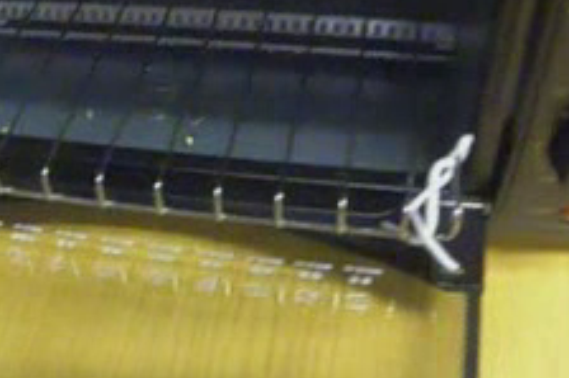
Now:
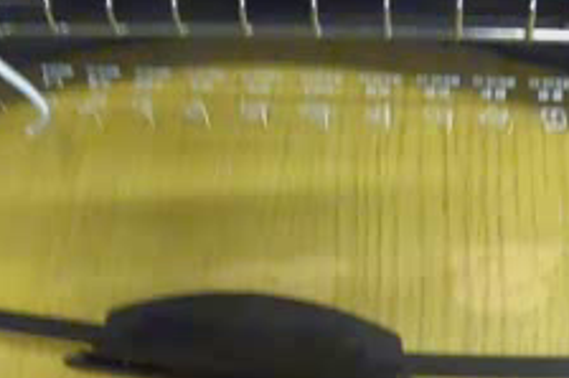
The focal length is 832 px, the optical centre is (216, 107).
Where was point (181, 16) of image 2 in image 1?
[50, 184]
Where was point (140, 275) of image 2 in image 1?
out of view
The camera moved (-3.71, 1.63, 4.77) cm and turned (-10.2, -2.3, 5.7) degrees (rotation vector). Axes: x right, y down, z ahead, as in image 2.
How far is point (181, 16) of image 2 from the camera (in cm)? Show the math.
Match in image 1: (50, 184)
Lens distortion: too large to triangulate
Depth ≈ 26.3 cm
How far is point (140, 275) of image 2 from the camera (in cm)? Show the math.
Match in image 1: out of view, so can't triangulate
Depth ≈ 27.0 cm
